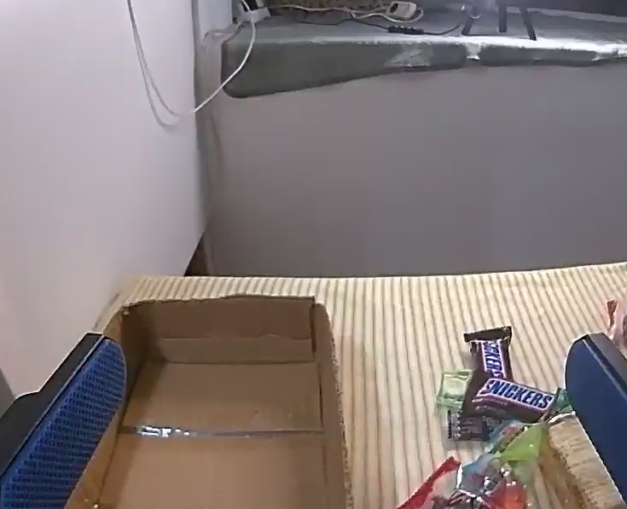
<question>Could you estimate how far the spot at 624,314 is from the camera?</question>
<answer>Looks like 0.445 meters.</answer>
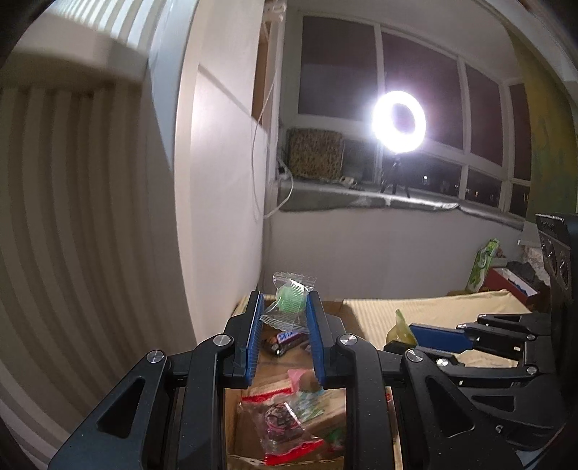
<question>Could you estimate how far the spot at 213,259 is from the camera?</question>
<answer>Looks like 0.296 meters.</answer>
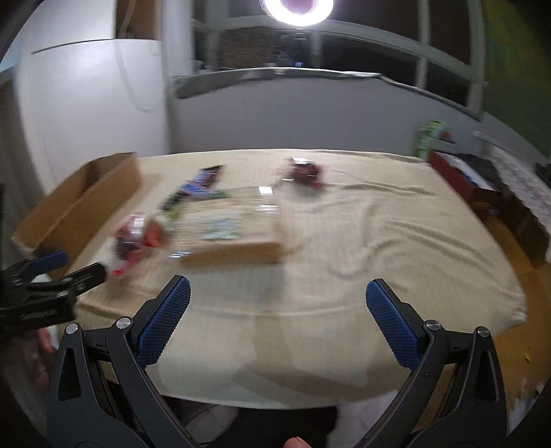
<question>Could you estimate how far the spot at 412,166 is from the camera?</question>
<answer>Looks like 0.408 meters.</answer>
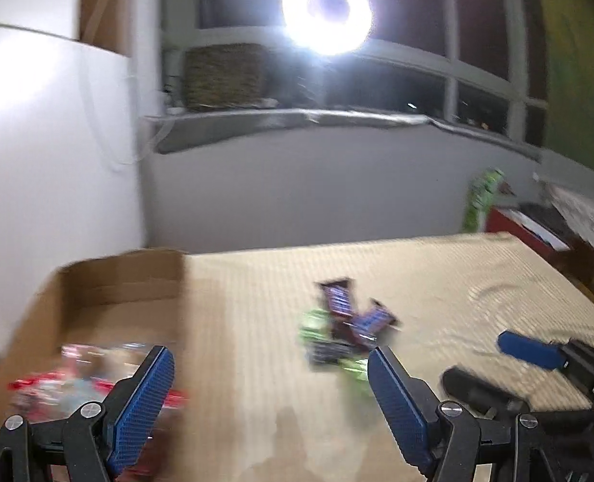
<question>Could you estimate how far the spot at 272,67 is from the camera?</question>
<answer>Looks like 1.257 meters.</answer>
